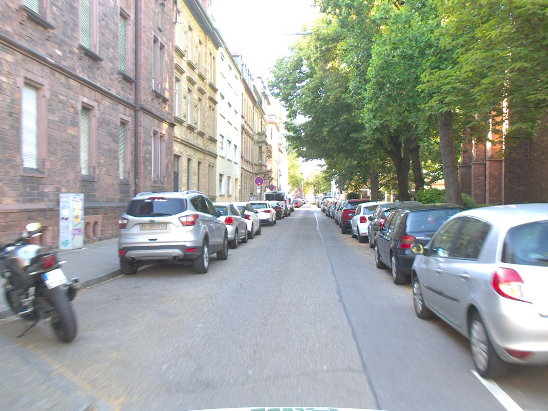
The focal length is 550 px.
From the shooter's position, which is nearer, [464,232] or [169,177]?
[464,232]

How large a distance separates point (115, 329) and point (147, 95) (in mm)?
15838

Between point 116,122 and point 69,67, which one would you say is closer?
point 69,67

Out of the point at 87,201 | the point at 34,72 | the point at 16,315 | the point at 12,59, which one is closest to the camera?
the point at 16,315

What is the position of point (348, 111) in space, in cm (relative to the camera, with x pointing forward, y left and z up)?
(3305, -444, 537)

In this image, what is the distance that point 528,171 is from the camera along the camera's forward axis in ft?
110

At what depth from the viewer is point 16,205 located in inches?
489

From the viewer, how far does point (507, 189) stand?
33782mm

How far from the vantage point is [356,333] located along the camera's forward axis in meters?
6.67

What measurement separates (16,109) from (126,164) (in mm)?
7884

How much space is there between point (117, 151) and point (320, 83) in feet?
57.4

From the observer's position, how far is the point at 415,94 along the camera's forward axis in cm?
1846

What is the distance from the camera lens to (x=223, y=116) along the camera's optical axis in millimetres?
40464

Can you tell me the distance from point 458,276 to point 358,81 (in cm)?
1843

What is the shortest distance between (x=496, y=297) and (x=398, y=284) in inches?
228

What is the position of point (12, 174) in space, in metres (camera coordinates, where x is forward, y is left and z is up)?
(12.23, 5.82, 0.65)

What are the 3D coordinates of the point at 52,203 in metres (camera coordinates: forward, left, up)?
(14.07, 5.68, 0.04)

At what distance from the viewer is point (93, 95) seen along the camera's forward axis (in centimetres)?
1671

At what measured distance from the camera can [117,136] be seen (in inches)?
740

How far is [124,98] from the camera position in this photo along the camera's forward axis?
19.3 meters

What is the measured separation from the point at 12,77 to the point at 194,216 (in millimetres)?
5201

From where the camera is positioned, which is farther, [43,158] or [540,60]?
[43,158]

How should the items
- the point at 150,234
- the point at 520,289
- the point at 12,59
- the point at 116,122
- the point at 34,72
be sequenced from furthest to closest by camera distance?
the point at 116,122 → the point at 34,72 → the point at 12,59 → the point at 150,234 → the point at 520,289
